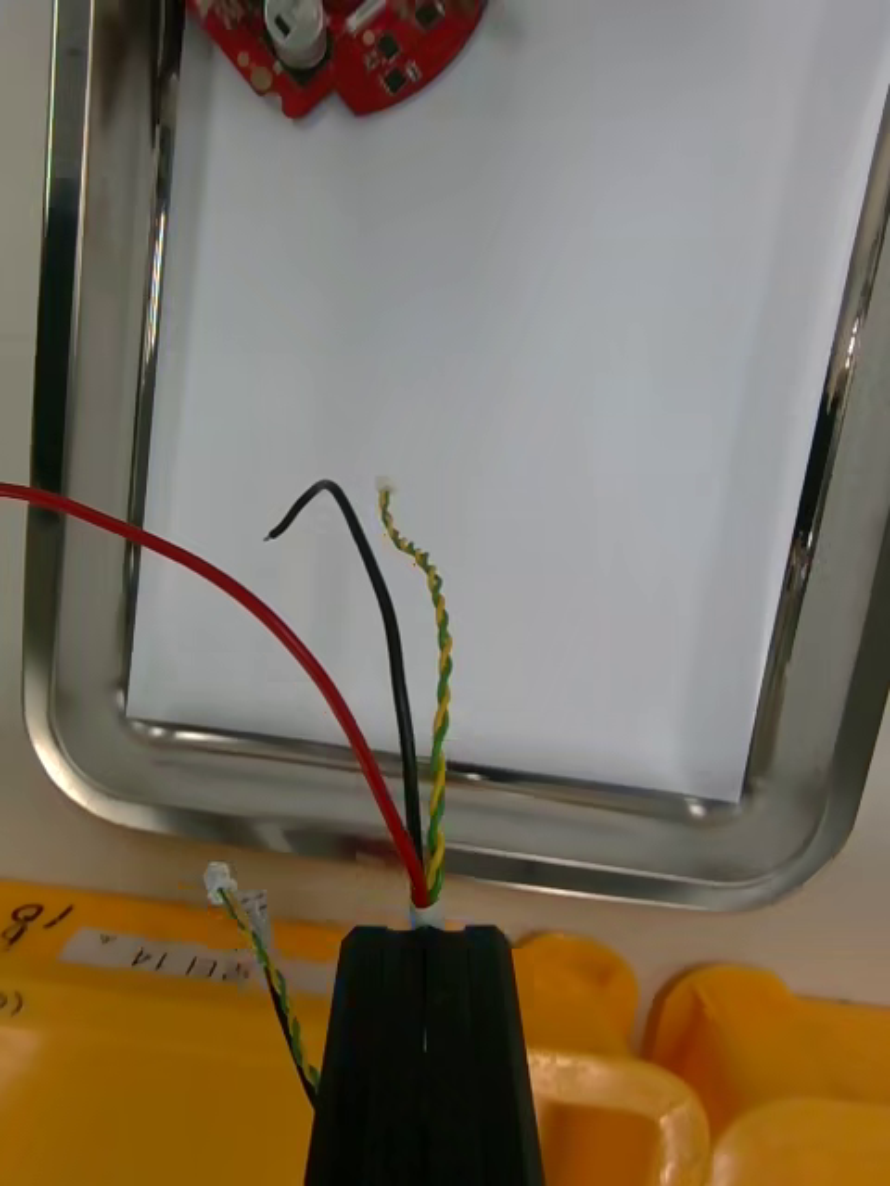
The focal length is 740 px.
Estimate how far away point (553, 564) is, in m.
0.239
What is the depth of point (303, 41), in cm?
19.7
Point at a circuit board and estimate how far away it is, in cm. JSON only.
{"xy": [369, 56], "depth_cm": 21.2}
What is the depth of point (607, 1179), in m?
0.231
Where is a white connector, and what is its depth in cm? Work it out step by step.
Location: (301, 34)
Edge pixels: (269, 34), (325, 34)
Size in the image = 325 - 269 = 56 px
Real size: about 1.5 cm
Distance = focal length * real size / size in the image = 740 * 1.5 / 56 = 19.8 cm
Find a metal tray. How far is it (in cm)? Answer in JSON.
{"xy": [112, 117], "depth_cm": 20.1}
